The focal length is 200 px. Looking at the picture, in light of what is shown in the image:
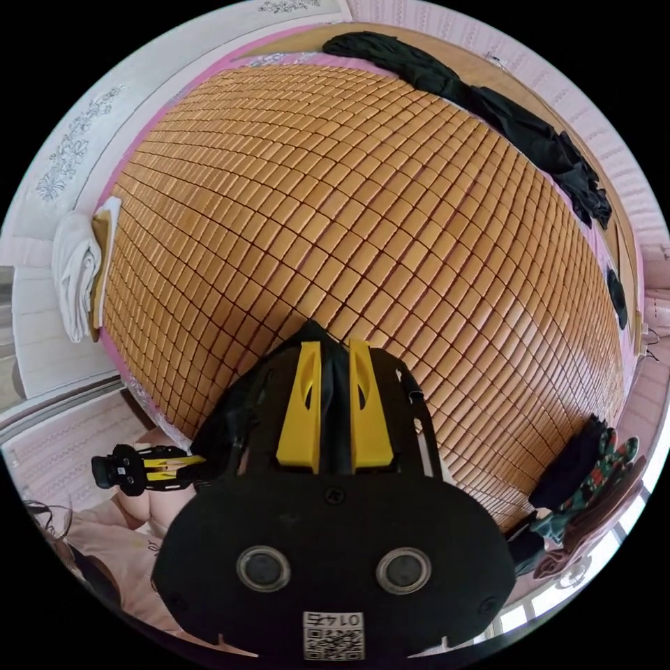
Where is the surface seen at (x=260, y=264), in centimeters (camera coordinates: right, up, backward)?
(-10.4, 10.6, -24.5)

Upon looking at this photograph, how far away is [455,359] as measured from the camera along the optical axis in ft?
0.817

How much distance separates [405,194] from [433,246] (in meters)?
0.084

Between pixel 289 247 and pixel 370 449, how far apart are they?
253 mm

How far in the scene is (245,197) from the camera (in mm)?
232

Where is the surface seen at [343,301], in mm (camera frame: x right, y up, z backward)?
(9, 53, -246)

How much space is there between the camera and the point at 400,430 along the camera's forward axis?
66 millimetres

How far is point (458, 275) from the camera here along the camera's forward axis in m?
0.231

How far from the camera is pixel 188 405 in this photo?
11.33 inches

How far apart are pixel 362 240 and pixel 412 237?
0.225 feet

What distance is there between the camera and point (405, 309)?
9.56 inches

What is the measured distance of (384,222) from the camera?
0.226m

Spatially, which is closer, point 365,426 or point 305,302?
point 365,426

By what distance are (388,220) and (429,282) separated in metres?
0.099

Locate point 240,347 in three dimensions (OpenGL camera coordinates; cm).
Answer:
(-13.9, -0.8, -26.3)

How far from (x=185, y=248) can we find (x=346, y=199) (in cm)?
27.1

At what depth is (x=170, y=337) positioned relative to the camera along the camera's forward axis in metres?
0.271

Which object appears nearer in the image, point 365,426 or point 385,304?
point 365,426

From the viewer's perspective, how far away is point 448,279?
23.1 centimetres

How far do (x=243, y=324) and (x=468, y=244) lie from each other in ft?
1.119
